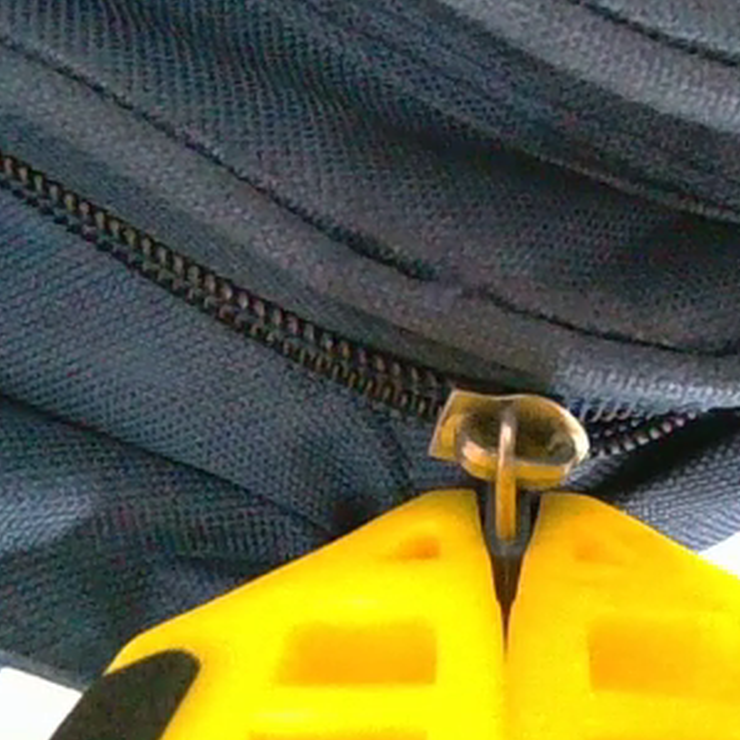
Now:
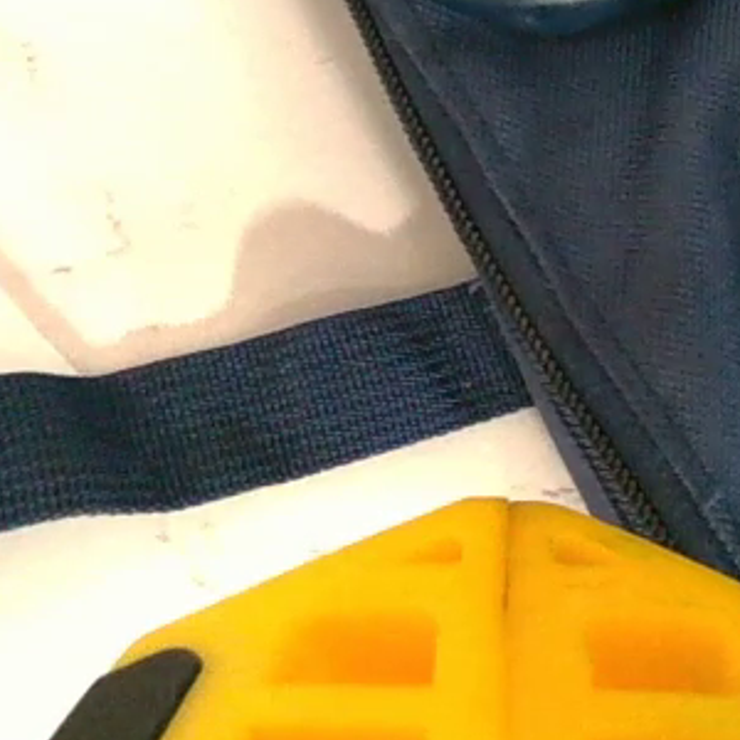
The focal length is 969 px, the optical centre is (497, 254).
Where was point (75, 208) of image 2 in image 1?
out of view
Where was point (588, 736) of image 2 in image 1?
on the gripper
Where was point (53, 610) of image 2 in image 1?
out of view
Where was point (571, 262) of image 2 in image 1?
out of view
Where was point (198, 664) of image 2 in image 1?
on the gripper
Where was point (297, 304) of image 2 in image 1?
out of view
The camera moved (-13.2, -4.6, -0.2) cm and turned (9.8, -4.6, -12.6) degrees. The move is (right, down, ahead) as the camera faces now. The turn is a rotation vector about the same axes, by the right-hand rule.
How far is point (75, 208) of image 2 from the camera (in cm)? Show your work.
Same point in image 1: out of view, so can't triangulate
Depth ≈ 15.4 cm
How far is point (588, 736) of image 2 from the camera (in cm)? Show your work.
Same point in image 1: it moves with the camera, so can't triangulate
Depth ≈ 5.7 cm
